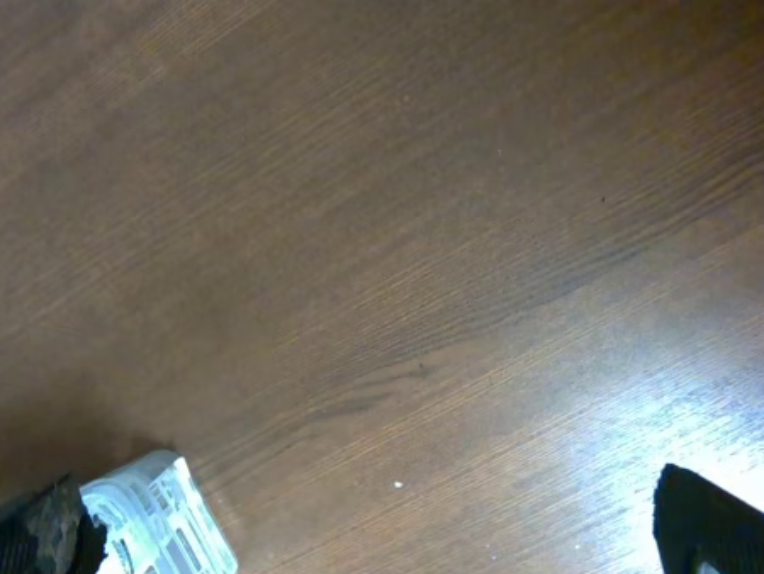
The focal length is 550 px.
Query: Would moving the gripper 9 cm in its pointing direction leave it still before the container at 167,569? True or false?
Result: True
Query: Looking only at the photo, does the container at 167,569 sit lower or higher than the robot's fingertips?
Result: Lower
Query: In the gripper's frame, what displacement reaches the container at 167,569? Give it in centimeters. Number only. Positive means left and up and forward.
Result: [10.4, -19.7, 14.9]
